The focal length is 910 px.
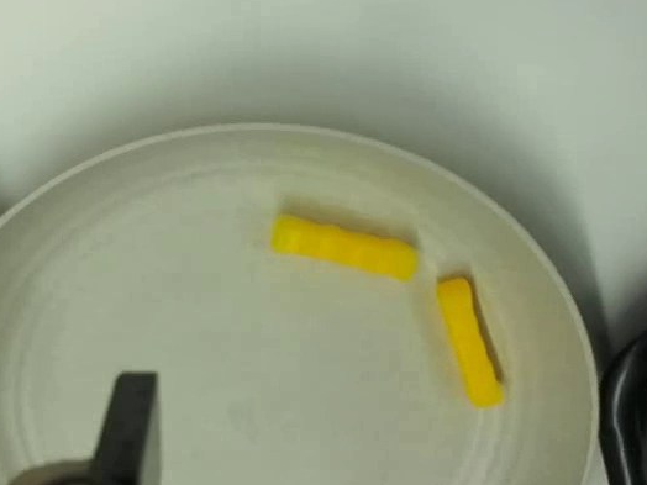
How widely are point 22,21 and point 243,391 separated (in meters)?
0.158

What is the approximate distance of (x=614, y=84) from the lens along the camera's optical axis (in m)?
0.328

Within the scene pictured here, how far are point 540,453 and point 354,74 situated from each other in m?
0.162

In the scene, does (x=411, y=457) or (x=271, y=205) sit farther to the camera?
(x=411, y=457)

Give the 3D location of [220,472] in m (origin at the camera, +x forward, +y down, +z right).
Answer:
(0.361, 0.093, -0.042)

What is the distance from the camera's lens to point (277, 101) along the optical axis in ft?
1.045

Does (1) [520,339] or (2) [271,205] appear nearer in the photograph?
(2) [271,205]

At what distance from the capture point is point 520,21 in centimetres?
31.7

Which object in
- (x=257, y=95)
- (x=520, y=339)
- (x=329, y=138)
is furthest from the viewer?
(x=520, y=339)

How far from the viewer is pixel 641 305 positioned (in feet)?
1.183

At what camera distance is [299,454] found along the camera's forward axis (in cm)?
36.1

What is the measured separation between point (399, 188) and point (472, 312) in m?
0.055

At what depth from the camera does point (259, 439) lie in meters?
0.358

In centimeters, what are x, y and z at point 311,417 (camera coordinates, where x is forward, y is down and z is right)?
(35.6, 6.9, -0.5)

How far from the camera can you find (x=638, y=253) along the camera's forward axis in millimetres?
353

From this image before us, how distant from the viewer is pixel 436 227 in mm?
329

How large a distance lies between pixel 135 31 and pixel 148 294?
0.095 meters

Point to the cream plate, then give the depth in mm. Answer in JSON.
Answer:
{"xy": [196, 357], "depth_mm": 343}
